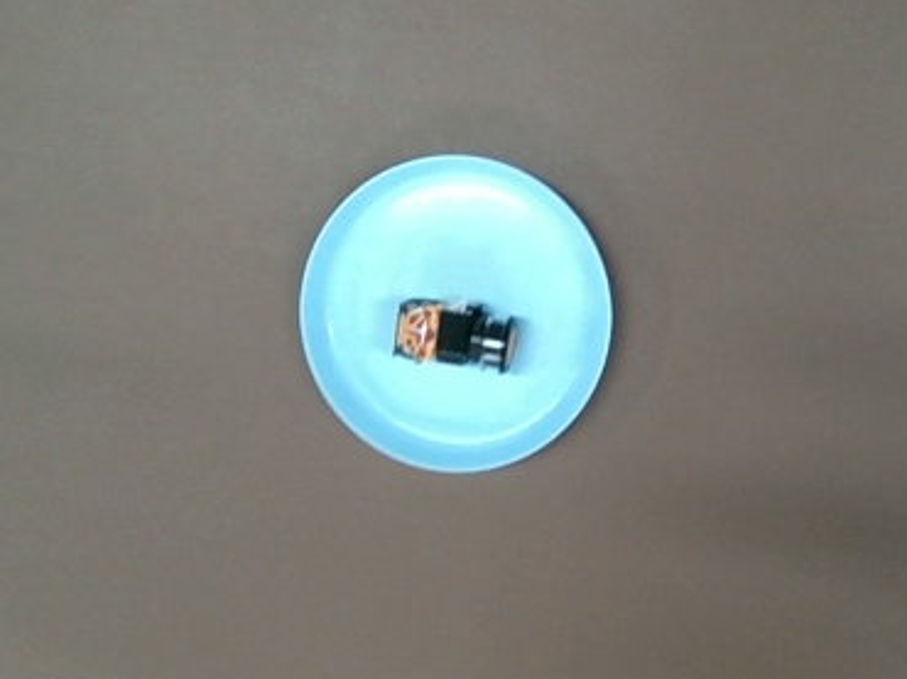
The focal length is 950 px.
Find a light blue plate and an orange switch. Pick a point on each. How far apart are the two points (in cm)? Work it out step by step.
Light blue plate: at (444, 427), depth ≈ 58.0 cm
Orange switch: at (454, 337), depth ≈ 54.2 cm
Offset across the image ≈ 5.4 cm
Depth offset = 58.0 - 54.2 = 3.8 cm
Straight-line distance = √(offset across the image² + depth offset²) = √(5.4² + 3.8²) = 6.6 cm
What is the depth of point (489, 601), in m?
0.603
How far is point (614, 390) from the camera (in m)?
0.566
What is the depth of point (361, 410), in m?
0.582
